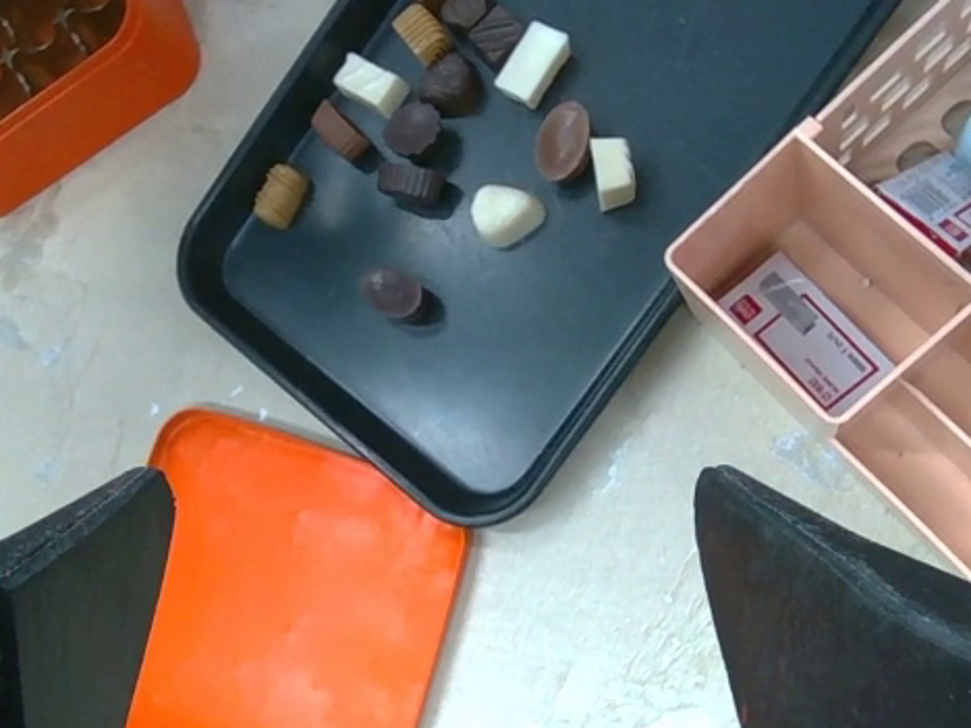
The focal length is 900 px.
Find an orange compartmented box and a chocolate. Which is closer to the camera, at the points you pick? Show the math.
Orange compartmented box: at (59, 54), depth ~ 51.6 cm
Chocolate: at (561, 148), depth ~ 41.5 cm
Depths: 41.5 < 51.6
Closer: chocolate
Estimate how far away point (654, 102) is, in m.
0.423
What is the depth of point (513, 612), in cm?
41.2
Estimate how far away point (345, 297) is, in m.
0.469
